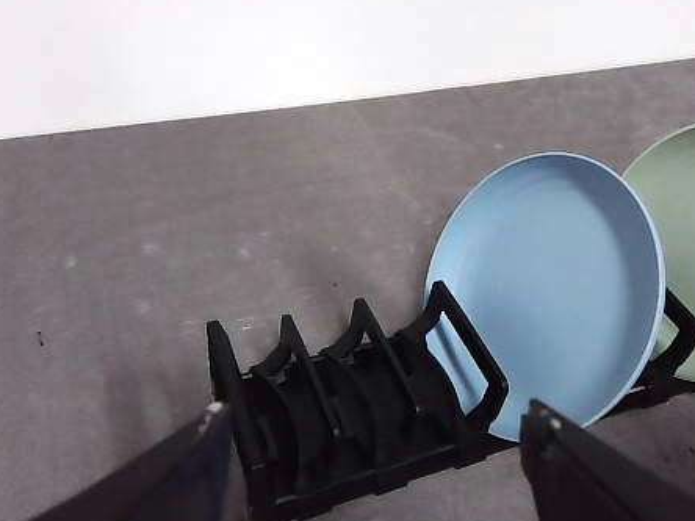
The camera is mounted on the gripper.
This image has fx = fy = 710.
pixel of the blue plate ... (550,287)
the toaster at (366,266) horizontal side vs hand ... Can't see any toaster
